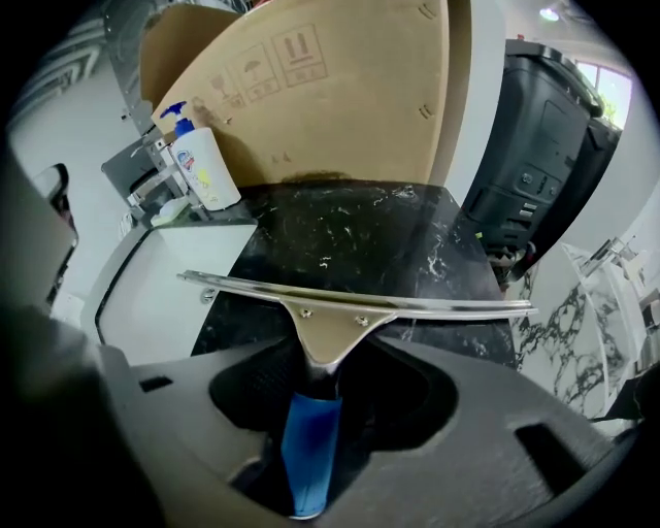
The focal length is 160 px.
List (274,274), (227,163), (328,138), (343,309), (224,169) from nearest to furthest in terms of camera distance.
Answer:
1. (343,309)
2. (274,274)
3. (328,138)
4. (224,169)
5. (227,163)

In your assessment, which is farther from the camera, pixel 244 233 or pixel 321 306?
pixel 244 233

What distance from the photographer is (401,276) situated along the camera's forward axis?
132 mm

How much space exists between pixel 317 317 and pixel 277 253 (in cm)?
9.3

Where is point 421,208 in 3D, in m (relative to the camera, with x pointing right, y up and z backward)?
(0.119, 0.067, -0.184)

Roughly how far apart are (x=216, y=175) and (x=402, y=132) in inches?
11.44

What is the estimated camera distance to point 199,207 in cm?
27.5

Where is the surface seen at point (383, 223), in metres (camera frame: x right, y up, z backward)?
(0.061, 0.042, -0.174)

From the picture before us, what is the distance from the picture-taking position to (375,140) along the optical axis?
18.0 cm

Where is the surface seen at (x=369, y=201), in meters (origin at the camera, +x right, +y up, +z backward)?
(0.052, 0.079, -0.201)

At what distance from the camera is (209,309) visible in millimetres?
138

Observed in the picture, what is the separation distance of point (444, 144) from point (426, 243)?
18.0 cm

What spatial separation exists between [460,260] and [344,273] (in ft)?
0.397

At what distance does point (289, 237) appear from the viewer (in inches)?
7.02

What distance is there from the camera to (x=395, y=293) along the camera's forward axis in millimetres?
124

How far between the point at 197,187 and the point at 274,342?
29.7cm

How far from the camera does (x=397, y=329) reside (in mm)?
109

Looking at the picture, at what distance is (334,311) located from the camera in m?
0.105

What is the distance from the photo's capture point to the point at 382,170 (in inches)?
8.70

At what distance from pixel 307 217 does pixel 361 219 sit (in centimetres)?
6.9

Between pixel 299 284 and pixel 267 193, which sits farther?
pixel 267 193

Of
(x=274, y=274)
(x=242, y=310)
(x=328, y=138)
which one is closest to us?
(x=242, y=310)

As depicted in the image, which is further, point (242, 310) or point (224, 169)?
point (224, 169)
